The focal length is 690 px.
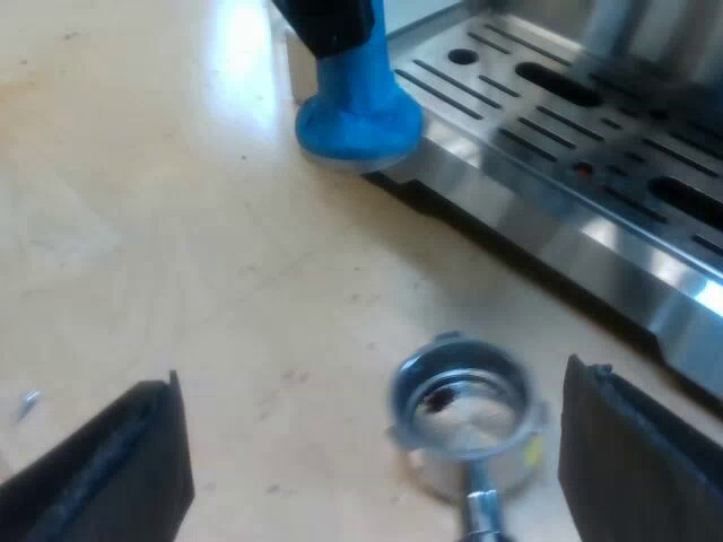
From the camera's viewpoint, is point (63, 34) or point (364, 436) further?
point (63, 34)

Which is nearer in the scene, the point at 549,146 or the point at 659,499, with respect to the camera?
the point at 659,499

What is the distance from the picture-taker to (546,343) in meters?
0.337

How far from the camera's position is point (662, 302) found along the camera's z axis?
0.300 metres

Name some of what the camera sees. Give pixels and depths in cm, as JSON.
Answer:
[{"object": "counter", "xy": [170, 227], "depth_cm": 39.5}, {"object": "cropped holder", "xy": [460, 409], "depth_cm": 31.1}]

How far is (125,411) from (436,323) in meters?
0.263

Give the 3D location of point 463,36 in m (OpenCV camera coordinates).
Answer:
(0.057, -0.152, 0.427)

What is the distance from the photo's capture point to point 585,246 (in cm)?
31.9

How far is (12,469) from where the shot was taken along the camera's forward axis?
293 millimetres

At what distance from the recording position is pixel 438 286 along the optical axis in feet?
1.192

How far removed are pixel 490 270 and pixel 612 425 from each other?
27.9 cm

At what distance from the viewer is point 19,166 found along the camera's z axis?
433 millimetres

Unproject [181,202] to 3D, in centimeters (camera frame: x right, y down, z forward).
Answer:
(-11.2, -4.8, 41.0)

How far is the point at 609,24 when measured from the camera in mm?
398

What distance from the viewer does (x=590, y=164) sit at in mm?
342

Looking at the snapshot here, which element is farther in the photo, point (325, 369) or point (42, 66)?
point (42, 66)

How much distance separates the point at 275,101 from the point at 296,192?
10.1cm
